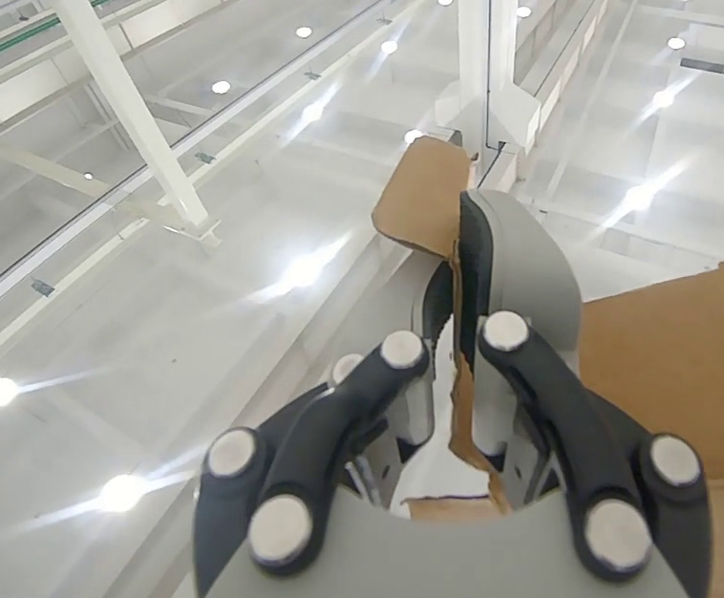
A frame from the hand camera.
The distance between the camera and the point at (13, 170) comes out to 5.01 m.
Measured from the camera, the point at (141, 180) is 4.79 m away.
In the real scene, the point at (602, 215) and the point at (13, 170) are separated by 6.28 m, point to point.
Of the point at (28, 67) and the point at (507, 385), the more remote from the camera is the point at (28, 67).
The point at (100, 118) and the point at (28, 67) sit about 0.81 m from each other.
